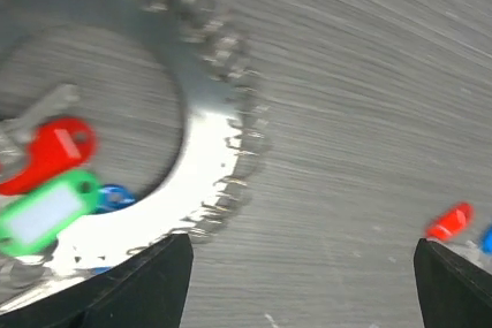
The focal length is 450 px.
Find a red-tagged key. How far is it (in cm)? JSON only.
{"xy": [62, 145], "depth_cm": 20.0}
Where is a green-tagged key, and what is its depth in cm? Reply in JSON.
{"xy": [27, 226], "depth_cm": 19.4}
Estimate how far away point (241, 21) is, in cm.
22.6
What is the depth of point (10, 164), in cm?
19.1
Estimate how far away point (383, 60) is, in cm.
27.5
